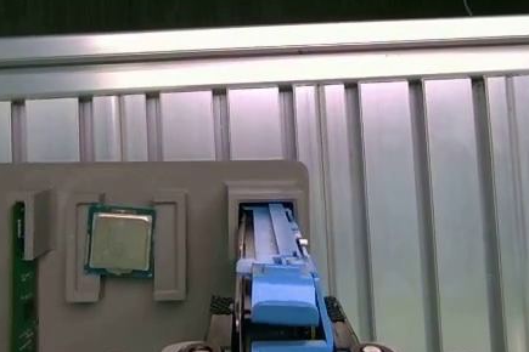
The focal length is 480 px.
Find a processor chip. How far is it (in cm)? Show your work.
Position in the image: (121, 233)
Endpoints: (118, 276), (122, 208)
Size in pixels = √((122 − 118)² + (276 − 208)²) = 68 px
Physical size ≈ 3.8 cm
Depth = focal length × physical size ÷ size in pixels = 480 × 3.8 ÷ 68 = 26.8 cm
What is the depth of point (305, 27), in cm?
29.4
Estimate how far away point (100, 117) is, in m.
0.287
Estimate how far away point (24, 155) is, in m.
0.284
